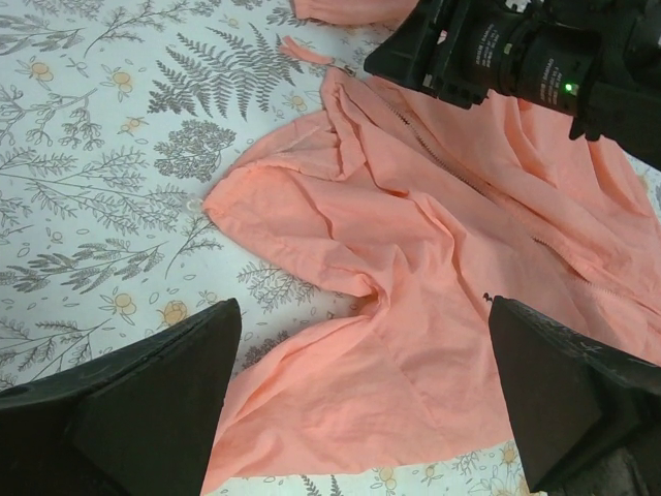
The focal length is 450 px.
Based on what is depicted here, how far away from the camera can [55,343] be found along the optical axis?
330 mm

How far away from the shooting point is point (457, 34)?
329 millimetres

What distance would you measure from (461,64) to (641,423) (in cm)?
33.4

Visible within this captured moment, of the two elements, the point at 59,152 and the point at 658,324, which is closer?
the point at 59,152

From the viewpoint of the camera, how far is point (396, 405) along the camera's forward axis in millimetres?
380

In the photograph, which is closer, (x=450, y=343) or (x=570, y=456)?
(x=570, y=456)

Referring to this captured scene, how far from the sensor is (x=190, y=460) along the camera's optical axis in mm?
112

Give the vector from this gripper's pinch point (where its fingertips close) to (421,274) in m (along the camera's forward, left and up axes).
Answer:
(0.264, -0.075, -0.004)

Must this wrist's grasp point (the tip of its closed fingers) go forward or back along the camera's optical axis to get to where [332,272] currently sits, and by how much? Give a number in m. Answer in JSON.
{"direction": "forward", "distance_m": 0.231}

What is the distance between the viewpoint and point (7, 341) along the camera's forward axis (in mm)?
322

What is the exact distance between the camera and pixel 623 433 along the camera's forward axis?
0.07 metres

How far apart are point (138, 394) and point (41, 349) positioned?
0.29 m

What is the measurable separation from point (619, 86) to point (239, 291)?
0.31m

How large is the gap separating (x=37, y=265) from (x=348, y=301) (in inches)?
9.47

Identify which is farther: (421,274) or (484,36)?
(421,274)

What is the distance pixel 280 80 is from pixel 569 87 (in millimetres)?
275

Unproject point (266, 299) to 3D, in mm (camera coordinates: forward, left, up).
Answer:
(384, 53, -44)

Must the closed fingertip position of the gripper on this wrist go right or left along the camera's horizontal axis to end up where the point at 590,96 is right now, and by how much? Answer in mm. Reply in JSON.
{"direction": "right", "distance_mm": 152}

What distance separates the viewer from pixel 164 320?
0.36m

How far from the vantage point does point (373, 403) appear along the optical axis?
37.6 centimetres

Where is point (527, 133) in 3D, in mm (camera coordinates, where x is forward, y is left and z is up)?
(469, -216, 125)

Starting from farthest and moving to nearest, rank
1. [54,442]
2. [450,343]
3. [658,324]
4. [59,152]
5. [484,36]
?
[658,324] → [450,343] → [59,152] → [484,36] → [54,442]

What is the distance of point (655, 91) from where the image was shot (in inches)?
9.28

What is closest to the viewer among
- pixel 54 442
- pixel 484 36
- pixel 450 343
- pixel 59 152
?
pixel 54 442

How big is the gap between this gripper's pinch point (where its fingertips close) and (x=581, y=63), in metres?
0.23

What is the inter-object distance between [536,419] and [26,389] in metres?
0.11

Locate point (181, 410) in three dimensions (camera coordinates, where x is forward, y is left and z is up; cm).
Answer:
(10.6, 3.5, -3.8)
